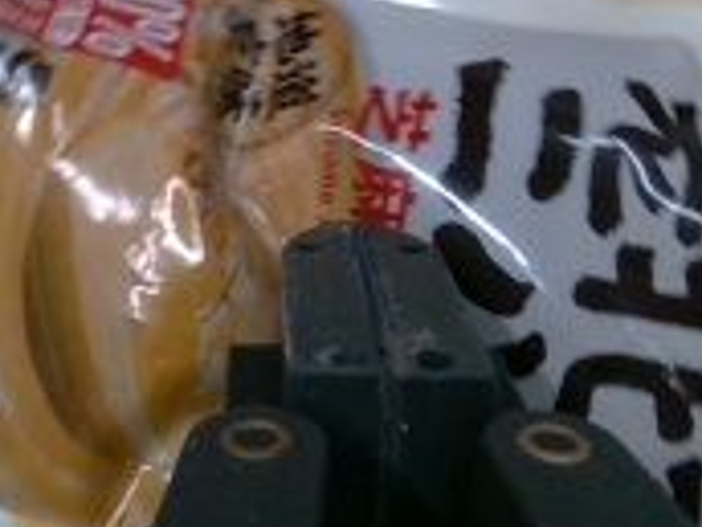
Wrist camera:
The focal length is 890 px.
Operator: Depth reading at the spot at <108, 75>?
Robot: 9.1 cm
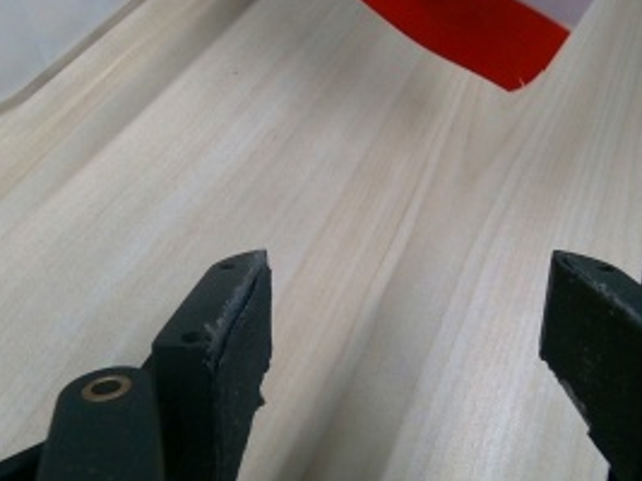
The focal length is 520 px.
Operator: Depth reading at the spot at <345, 186>?
Robot: 17.4 cm
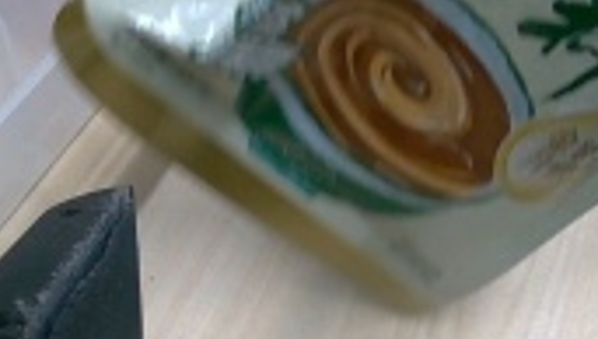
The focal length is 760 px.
Operator: Depth reading at the spot at <187, 246>?
Robot: 21.9 cm
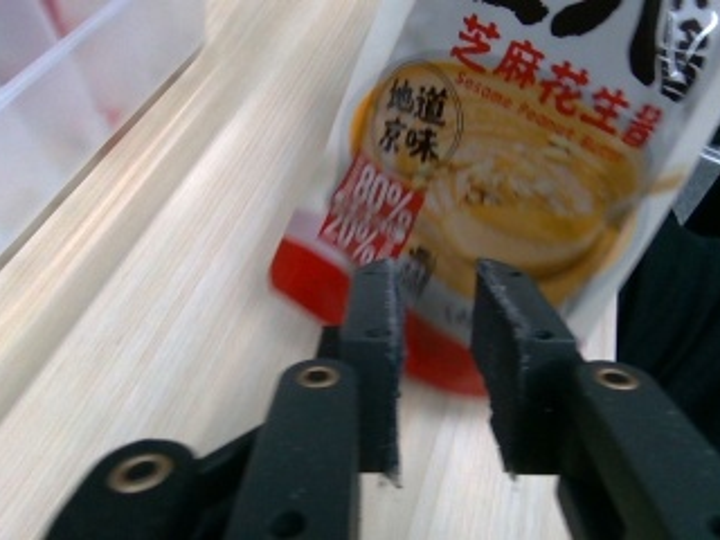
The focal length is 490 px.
Operator: Depth reading at the spot at <439, 453>?
Robot: 14.8 cm
